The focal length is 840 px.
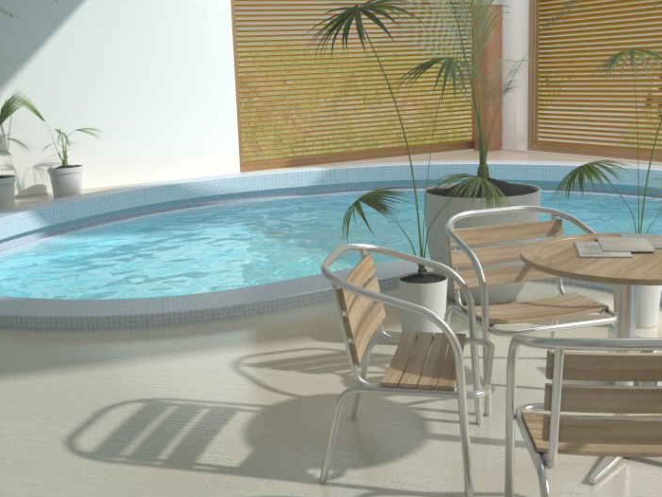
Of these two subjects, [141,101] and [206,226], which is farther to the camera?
[141,101]

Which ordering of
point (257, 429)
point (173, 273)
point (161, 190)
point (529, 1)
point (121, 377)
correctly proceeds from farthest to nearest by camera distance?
point (529, 1)
point (161, 190)
point (173, 273)
point (121, 377)
point (257, 429)

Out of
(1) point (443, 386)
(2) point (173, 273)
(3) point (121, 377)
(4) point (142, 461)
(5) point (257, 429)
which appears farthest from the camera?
(2) point (173, 273)

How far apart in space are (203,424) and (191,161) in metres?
8.03

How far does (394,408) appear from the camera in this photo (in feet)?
11.4

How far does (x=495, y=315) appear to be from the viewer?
345 centimetres

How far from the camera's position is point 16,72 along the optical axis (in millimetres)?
9784

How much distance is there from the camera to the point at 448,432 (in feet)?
10.6

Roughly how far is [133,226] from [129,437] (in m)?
6.27

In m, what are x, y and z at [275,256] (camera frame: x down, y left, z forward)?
(0.07, 0.50, 7.51)

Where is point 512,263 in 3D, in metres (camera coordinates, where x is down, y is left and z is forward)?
(0.08, -1.01, 4.73)

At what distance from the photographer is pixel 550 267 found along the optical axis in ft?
8.90

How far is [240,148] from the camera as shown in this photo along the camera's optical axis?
11.6m

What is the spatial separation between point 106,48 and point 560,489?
8882mm

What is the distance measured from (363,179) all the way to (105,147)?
3362 millimetres

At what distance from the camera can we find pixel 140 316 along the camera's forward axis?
4.64 m

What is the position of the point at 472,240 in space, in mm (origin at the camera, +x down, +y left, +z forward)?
(-35, -608, 3655)

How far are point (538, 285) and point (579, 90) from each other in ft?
25.5

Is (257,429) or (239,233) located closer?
(257,429)

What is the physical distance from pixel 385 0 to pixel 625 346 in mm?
2277

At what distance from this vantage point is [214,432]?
327 cm

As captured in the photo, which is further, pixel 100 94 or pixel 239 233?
pixel 100 94

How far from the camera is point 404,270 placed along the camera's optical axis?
17.8ft
